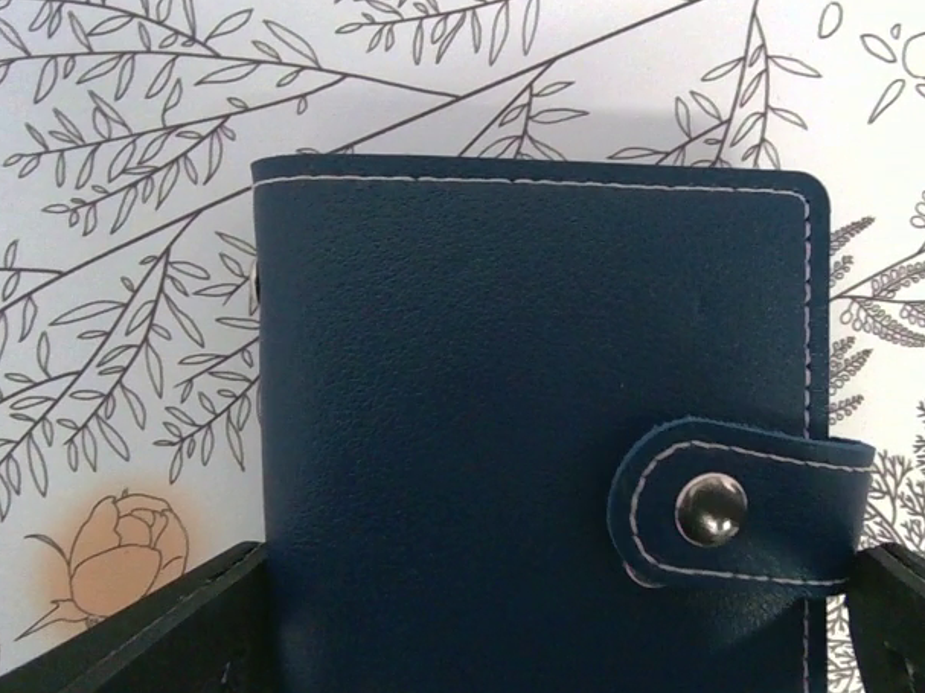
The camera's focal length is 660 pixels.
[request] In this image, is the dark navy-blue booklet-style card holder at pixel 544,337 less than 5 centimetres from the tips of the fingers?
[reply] Yep.
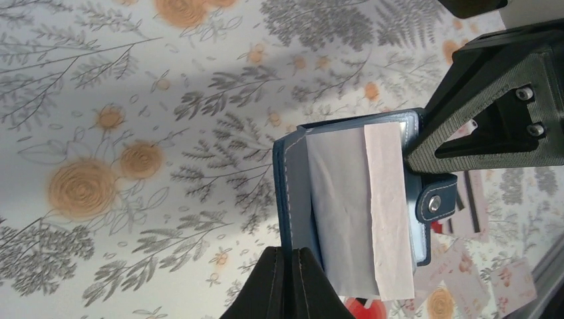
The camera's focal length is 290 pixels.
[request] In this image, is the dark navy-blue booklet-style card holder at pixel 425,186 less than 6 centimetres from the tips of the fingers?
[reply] Nope.
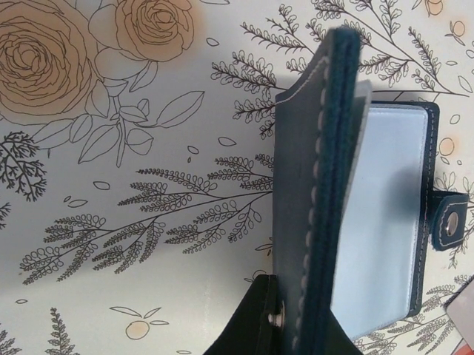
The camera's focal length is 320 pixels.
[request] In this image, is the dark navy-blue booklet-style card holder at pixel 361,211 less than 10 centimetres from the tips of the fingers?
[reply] Yep.
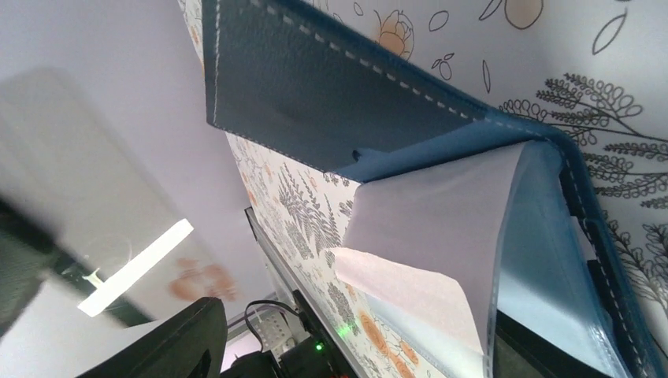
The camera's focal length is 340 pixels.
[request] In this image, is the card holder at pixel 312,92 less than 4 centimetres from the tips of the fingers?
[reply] Nope.
